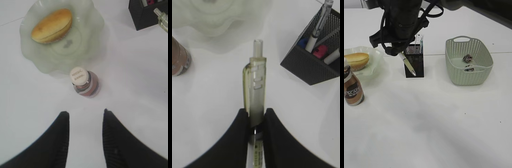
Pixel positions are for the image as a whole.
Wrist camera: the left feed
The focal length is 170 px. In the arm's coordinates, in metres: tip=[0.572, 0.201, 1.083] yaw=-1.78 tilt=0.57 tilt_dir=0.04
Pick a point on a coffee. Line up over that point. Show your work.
Coffee: at (85, 83)
Where the gripper would land: (104, 113)
Offset right in the image ≈ -0.026 m
Offset up in the image ≈ 0.055 m
Image right, in the arm's axes = (cos(yaw), sin(yaw)) = (cos(-1.78), sin(-1.78)) = (-0.208, -0.978)
Image up, in the arm's axes = (-sin(yaw), cos(yaw)) = (0.978, -0.208)
Move = offset right × image right + offset up × image up = -0.026 × (-0.208, -0.978) + 0.055 × (0.978, -0.208) = (0.059, 0.014) m
Goal = tip + move = (0.572, 0.201) + (0.059, 0.014) = (0.631, 0.215) m
Length of the move = √(0.059² + 0.014²) = 0.061 m
Lined up to begin with (within 0.02 m)? 0.061 ≥ 0.02, so no
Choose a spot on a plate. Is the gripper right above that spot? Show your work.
Plate: at (41, 52)
Where the gripper would land: (104, 113)
Offset right in the image ≈ -0.168 m
Offset up in the image ≈ 0.160 m
Image right, in the arm's axes = (cos(yaw), sin(yaw)) = (cos(-1.78), sin(-1.78)) = (-0.208, -0.978)
Image up, in the arm's axes = (-sin(yaw), cos(yaw)) = (0.978, -0.208)
Move = offset right × image right + offset up × image up = -0.168 × (-0.208, -0.978) + 0.160 × (0.978, -0.208) = (0.191, 0.131) m
Goal = tip + move = (0.572, 0.201) + (0.191, 0.131) = (0.763, 0.332) m
Length of the move = √(0.191² + 0.131²) = 0.232 m
Lined up (within 0.02 m)? 0.232 ≥ 0.02, so no
